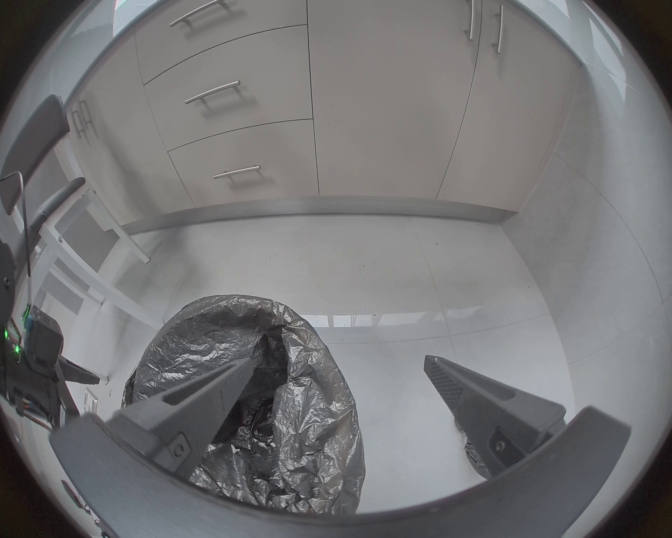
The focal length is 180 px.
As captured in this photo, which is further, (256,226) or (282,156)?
(256,226)

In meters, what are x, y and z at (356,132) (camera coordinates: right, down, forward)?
(0.051, -0.335, 0.381)

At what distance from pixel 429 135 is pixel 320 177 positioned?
0.316 meters

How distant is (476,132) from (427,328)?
537 millimetres

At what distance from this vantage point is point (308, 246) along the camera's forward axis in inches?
22.10

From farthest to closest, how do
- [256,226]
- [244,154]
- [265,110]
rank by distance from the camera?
[256,226] → [244,154] → [265,110]

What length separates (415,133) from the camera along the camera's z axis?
1.220ft

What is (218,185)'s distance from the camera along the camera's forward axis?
1.579 feet

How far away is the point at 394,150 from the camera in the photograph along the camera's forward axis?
1.355 feet

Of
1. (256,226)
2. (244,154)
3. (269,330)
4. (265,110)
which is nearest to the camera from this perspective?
(269,330)

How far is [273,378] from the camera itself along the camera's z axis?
0.185 metres

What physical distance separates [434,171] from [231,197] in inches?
25.01

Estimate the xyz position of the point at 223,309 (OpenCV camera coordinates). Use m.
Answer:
(-0.116, 0.042, 0.167)

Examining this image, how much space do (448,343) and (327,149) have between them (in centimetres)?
57.1

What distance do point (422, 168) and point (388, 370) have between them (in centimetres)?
53.0

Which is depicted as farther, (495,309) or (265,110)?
(495,309)

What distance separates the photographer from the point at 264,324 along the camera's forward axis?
17.2 cm

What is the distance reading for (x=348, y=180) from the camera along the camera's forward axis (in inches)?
19.35

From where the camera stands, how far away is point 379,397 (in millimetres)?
319

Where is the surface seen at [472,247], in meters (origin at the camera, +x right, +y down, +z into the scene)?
(0.493, -0.077, 0.560)

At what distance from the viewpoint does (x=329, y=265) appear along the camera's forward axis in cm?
51.6

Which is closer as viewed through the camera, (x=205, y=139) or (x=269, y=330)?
(x=269, y=330)

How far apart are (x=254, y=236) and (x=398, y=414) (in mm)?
648
